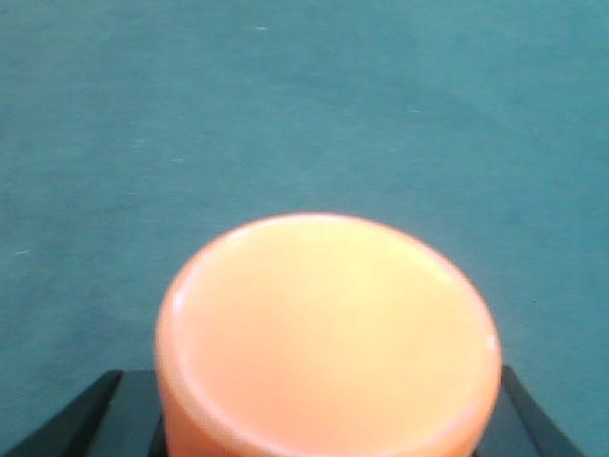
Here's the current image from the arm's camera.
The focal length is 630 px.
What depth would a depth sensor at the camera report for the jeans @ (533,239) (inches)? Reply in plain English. I can't tell, because I don't see any jeans.
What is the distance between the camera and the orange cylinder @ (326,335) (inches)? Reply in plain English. The camera's distance to the orange cylinder @ (326,335) comes out to 3.2 inches.
